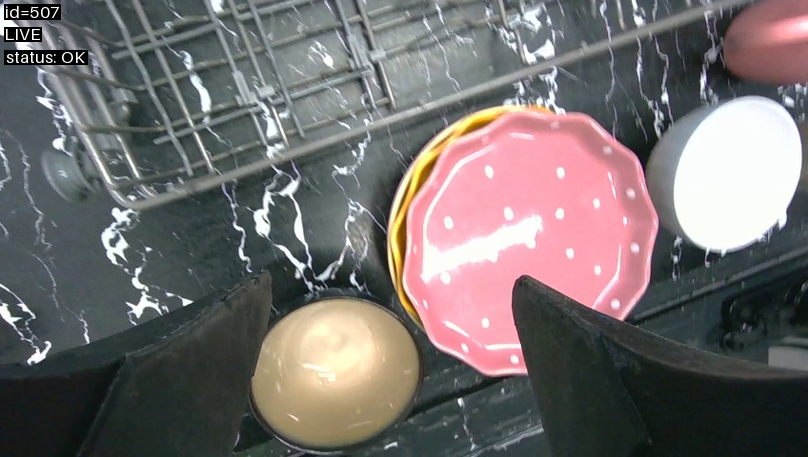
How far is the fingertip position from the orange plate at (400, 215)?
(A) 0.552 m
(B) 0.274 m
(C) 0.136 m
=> (C)
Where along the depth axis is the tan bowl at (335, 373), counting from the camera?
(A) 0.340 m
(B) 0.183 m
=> (A)
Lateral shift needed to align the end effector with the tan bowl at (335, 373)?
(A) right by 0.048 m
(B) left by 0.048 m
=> (B)
